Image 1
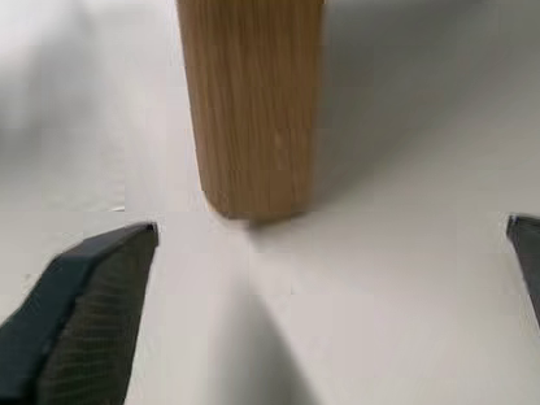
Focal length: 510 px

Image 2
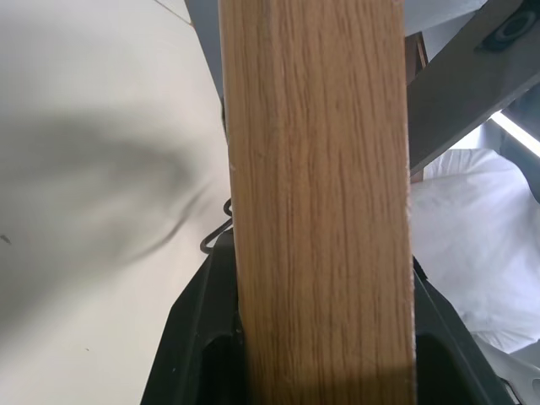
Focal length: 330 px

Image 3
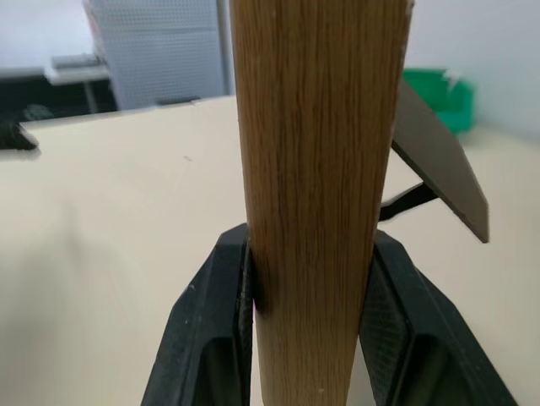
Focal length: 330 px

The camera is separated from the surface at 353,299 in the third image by 0.08 m.
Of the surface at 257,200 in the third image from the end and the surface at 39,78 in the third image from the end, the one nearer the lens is the surface at 257,200 in the third image from the end.
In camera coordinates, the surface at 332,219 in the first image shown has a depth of 0.14 m.
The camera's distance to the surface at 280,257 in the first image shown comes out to 0.14 m.
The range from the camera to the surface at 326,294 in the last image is 0.08 m.
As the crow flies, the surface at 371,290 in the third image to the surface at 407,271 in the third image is 0.01 m.
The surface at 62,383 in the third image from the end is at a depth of 0.06 m.
